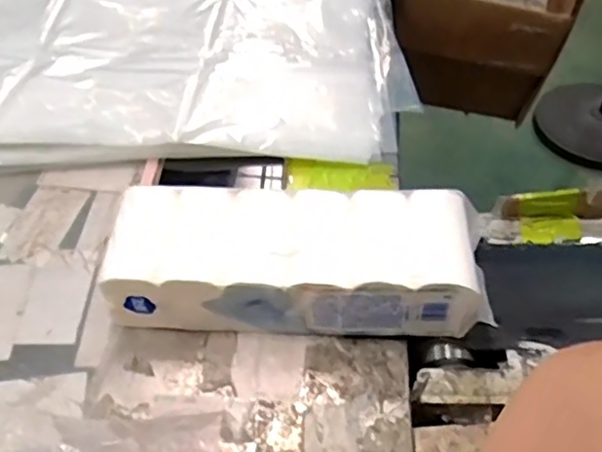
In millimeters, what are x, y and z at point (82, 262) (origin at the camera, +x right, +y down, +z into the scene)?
(-258, 43, 731)

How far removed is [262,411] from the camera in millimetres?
612

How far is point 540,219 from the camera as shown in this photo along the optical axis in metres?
0.74

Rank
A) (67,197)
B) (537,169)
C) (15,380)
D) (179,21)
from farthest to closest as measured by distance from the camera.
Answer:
(537,169) → (179,21) → (67,197) → (15,380)

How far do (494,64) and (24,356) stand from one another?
958 mm

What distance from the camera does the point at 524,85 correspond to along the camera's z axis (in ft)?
4.01

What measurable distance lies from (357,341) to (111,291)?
0.26m

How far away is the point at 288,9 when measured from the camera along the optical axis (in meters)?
1.01

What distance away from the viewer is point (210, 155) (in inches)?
31.79

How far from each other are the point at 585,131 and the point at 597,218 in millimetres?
1355

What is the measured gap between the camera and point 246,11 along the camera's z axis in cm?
100.3

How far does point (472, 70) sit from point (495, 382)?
2.512 ft

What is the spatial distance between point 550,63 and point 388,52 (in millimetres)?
415

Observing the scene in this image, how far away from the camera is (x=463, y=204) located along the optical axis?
66.0 centimetres

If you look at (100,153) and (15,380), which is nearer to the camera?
(15,380)

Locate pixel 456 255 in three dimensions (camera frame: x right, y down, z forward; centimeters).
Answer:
(15.2, 2.9, 60.7)

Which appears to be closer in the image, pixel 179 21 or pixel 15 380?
pixel 15 380

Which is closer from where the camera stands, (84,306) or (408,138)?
(84,306)

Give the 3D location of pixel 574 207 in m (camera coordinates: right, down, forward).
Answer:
(0.326, -0.023, 0.739)

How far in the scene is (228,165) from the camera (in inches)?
32.12

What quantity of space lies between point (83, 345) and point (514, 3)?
3.228ft

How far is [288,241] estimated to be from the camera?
25.08 inches

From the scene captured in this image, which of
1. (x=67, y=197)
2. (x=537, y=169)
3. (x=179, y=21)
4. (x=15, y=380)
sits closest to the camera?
(x=15, y=380)
